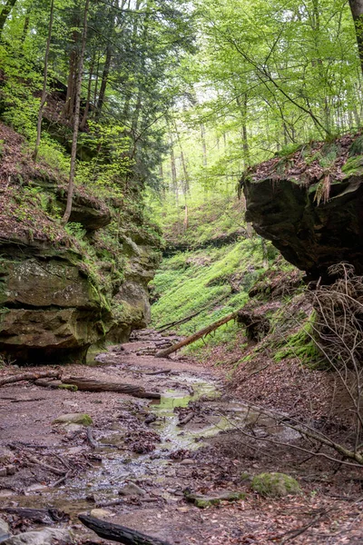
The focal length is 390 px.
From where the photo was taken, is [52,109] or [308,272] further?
[52,109]

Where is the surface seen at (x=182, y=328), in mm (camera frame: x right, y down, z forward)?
(88, 3627, 25094)

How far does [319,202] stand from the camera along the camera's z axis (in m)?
7.84

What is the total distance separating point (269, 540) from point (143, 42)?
2100 cm

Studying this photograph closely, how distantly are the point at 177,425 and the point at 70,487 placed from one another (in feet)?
11.4

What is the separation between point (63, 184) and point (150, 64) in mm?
9277

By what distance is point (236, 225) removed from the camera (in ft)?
115

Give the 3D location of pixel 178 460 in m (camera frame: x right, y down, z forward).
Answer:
(-0.05, 3.00, 6.18)

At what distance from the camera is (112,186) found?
22.6m

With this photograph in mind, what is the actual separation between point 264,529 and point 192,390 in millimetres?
7943

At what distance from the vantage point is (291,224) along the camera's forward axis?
907cm

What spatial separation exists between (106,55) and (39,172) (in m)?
10.1

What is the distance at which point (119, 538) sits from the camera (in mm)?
3451

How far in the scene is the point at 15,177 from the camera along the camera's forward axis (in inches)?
548

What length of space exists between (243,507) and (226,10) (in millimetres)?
11763

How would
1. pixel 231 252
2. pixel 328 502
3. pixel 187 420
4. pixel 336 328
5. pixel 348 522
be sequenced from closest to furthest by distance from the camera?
pixel 348 522
pixel 328 502
pixel 336 328
pixel 187 420
pixel 231 252

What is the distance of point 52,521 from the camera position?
157 inches

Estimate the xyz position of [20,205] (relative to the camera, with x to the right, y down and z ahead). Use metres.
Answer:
(-5.40, -2.24, 12.95)

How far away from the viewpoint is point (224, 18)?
33.1 feet

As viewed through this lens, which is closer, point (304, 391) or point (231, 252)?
point (304, 391)

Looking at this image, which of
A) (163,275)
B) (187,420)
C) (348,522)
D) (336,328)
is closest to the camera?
(348,522)

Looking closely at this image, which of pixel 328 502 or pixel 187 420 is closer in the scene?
pixel 328 502

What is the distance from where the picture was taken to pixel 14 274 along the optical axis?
11.7 m
